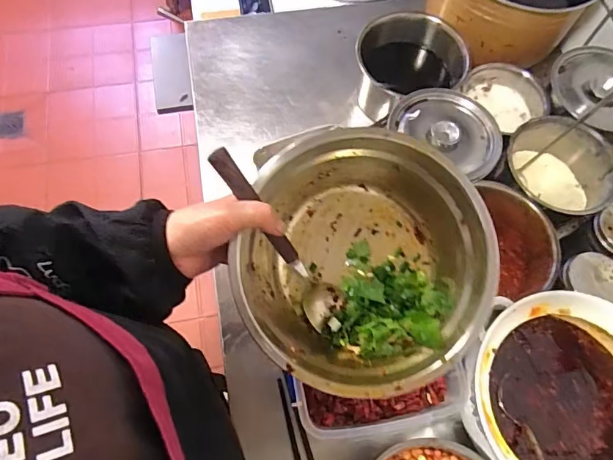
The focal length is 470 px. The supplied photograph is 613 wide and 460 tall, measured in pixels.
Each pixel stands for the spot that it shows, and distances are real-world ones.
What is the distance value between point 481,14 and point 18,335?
2.141 feet

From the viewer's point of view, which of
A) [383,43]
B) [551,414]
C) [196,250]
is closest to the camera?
[196,250]

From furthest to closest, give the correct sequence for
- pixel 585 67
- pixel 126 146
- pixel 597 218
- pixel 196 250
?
pixel 126 146 > pixel 585 67 > pixel 597 218 > pixel 196 250

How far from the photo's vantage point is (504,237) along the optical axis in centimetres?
59.8

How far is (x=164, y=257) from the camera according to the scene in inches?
14.02

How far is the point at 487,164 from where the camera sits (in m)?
0.558

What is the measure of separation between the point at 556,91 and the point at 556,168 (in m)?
0.103

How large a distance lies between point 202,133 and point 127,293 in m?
0.381

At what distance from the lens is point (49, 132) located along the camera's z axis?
66.54 inches

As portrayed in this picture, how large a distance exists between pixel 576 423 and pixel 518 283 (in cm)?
16.1

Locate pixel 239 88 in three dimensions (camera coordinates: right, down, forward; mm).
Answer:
(-102, -216, 711)

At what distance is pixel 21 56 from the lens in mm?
1675

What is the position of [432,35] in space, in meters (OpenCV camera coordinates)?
(0.181, -0.279, 0.670)

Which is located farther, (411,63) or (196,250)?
(411,63)

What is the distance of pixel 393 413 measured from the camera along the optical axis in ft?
1.597

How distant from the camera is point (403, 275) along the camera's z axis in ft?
1.456

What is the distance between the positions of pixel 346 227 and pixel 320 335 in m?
0.106

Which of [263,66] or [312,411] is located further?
[263,66]

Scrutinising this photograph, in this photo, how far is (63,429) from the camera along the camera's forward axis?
19.1 centimetres

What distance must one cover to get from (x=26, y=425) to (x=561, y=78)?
2.260 ft

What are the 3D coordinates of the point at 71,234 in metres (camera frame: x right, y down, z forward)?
(-0.175, 0.003, 0.348)

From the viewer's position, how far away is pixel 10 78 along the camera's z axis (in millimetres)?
1668

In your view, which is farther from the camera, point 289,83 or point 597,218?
point 289,83
